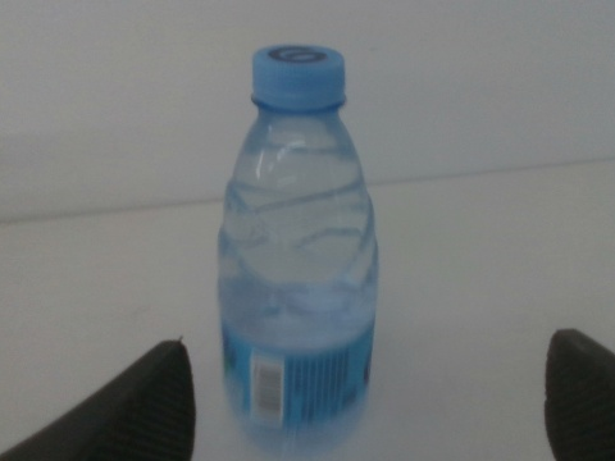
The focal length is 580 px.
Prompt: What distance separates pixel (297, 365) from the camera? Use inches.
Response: 9.2 in

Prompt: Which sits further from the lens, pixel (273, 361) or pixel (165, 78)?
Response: Pixel (165, 78)

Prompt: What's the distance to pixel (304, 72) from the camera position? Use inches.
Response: 7.5 in

